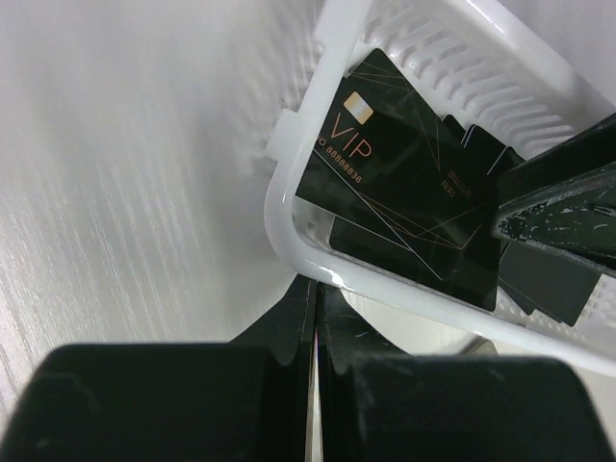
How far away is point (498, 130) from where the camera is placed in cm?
17.5

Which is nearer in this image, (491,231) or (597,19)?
(491,231)

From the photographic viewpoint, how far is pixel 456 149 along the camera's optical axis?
0.16 metres

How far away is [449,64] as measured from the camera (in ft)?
0.51

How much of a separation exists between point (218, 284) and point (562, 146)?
0.474 feet

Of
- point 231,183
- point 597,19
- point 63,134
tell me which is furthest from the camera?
point 597,19

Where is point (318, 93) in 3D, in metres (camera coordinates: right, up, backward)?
(0.001, 0.040, -0.109)

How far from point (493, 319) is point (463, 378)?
5.42 inches

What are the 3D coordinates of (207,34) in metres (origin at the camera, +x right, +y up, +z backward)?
(-0.036, 0.068, -0.128)

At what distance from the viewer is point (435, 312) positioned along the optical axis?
13.9cm

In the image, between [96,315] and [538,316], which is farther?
[538,316]

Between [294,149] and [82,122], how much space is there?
70mm

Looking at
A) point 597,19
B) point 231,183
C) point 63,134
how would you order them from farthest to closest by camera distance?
point 597,19 → point 231,183 → point 63,134

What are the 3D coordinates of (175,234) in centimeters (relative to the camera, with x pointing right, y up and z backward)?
(-5.0, -0.1, -13.7)

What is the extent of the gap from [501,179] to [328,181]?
0.275 feet

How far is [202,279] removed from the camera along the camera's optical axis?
0.14 metres

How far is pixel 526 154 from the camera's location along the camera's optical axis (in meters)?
0.18

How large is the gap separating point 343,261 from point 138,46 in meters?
0.10

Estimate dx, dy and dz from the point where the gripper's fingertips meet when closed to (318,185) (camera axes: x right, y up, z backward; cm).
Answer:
(0.1, 3.6, 1.2)

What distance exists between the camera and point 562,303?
0.687 feet

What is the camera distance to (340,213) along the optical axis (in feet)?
0.46

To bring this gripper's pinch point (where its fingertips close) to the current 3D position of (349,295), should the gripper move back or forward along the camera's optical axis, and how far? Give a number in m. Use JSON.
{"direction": "forward", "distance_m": 0.021}

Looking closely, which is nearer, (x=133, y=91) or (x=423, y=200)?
(x=133, y=91)

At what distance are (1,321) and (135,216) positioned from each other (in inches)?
2.11

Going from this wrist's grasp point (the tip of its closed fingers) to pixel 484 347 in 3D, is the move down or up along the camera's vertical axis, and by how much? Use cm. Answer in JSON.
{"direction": "down", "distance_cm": 4.6}

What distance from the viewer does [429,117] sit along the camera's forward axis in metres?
0.15

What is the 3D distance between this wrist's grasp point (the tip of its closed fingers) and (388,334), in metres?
0.06
